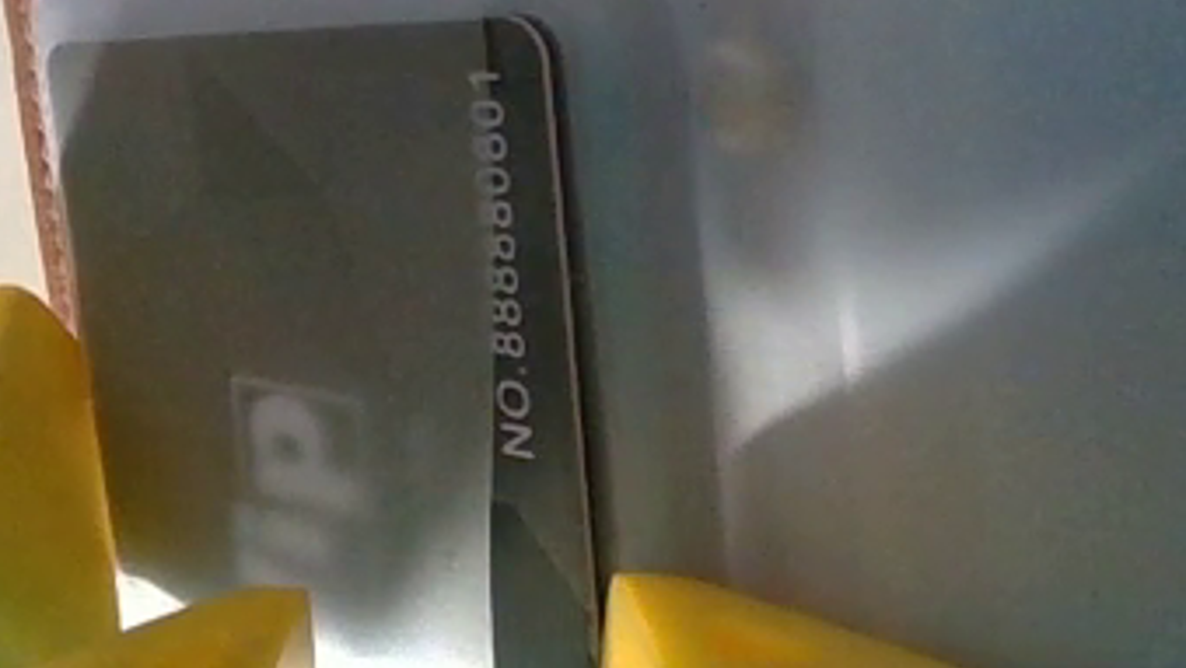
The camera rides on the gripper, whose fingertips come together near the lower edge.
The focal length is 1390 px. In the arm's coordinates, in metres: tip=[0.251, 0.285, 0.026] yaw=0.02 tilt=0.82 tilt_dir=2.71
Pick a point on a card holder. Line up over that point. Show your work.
Card holder: pixel (1061, 340)
Where the gripper would land: (518, 622)
Error right in the picture ≈ 0.035 m
Error up in the picture ≈ 0.025 m
Picture right, in the arm's axes = (cos(yaw), sin(yaw)) = (cos(0.02), sin(0.02)) = (1.000, 0.020)
Picture up, in the arm's axes = (-sin(yaw), cos(yaw)) = (-0.020, 1.000)
Move = error right · picture right + error up · picture up = 0.035 · (1.000, 0.020) + 0.025 · (-0.020, 1.000) = (0.035, 0.026) m
Goal = tip + move = (0.251, 0.285) + (0.035, 0.026) = (0.286, 0.311) m
Distance to move = √(0.035² + 0.026²) = 0.044 m
Lined up before moving (within 0.02 m)? 0.044 ≥ 0.02, so no
